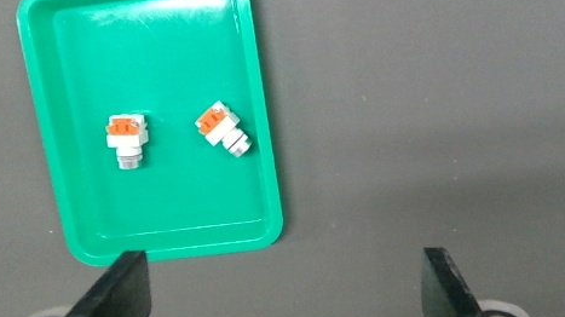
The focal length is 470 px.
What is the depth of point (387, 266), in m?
0.582
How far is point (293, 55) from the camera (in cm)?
54.6
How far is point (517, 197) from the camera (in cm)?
56.3
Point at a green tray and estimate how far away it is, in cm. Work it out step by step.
Location: (156, 44)
Edge pixels: (42, 135), (263, 100)
Size in pixels = √((263 − 42)² + (135 − 100)²) = 224 px
Real size ≈ 26.2 cm
Distance = focal length × real size / size in pixels = 470 × 26.2 / 224 = 55.0 cm
